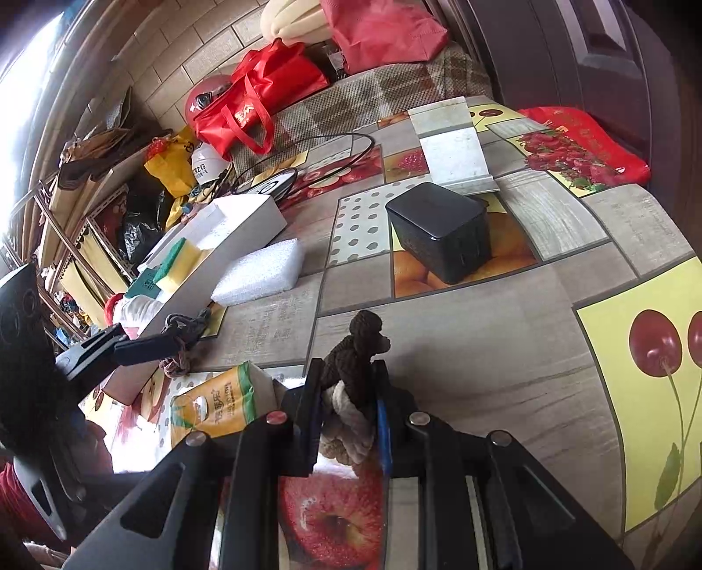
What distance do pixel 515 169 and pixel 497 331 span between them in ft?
0.574

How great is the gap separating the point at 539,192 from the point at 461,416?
17.9 centimetres

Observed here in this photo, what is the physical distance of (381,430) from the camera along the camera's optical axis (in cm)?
7.8

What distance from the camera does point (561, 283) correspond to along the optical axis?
115 millimetres

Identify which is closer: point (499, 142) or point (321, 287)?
point (321, 287)

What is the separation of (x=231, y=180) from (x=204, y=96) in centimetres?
32.6

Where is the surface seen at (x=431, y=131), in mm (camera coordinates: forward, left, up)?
(199, -74, 146)

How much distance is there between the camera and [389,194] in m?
0.259

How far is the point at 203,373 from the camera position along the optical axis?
19.6 cm

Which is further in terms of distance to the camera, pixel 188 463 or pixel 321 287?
pixel 321 287

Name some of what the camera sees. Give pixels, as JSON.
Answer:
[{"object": "rope toy", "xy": [351, 372]}]

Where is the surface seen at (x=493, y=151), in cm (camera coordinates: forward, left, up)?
(22.9, -15.6, 15.6)

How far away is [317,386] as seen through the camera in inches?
3.78

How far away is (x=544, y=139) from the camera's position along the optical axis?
0.199 metres

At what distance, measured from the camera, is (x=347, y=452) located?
100 millimetres

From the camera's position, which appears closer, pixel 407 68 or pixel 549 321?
pixel 549 321

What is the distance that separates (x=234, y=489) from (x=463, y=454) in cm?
6.3

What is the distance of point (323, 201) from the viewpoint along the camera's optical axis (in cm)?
31.1
